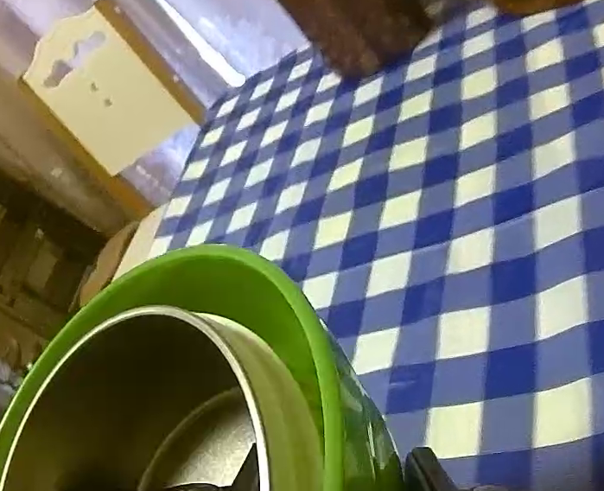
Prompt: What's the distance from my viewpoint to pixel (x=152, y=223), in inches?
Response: 63.6 inches

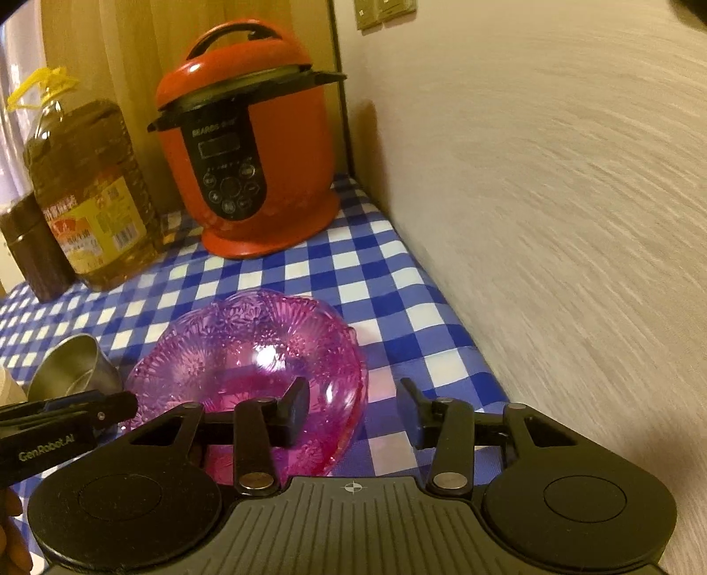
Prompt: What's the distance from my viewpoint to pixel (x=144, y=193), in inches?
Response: 15.6 inches

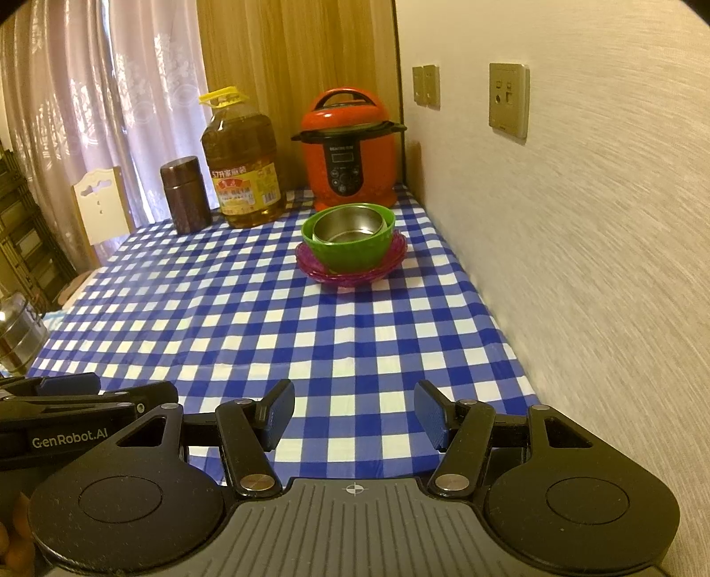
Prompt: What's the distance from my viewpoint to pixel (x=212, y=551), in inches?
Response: 1.5 inches

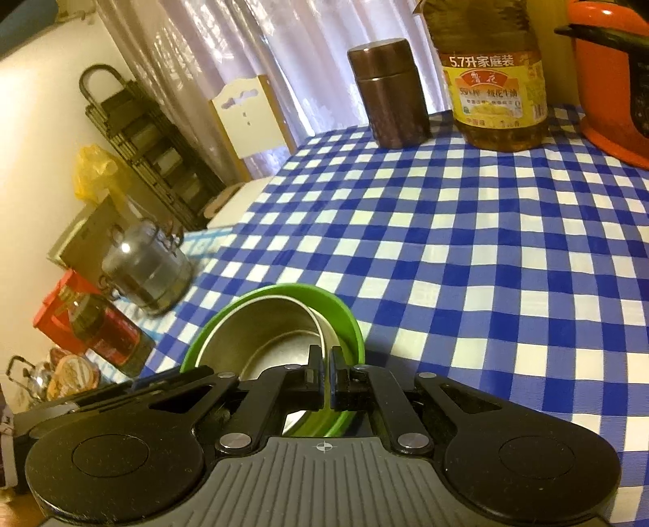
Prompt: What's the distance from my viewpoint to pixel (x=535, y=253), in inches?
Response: 10.0 inches

